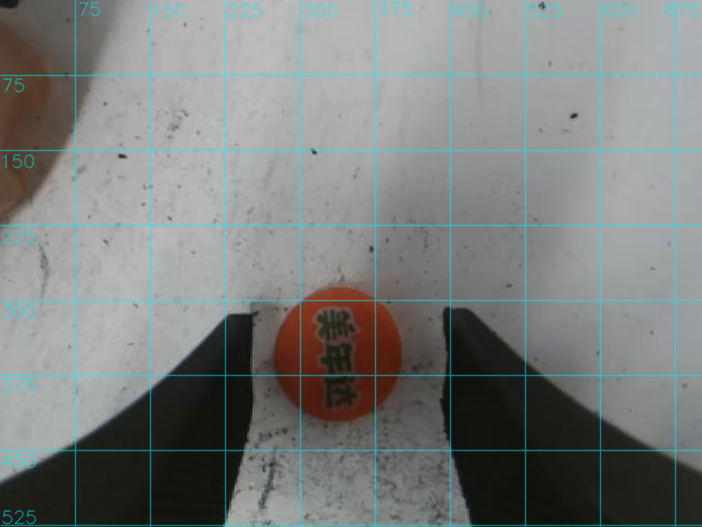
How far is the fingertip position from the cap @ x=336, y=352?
Approx. 0.4 centimetres
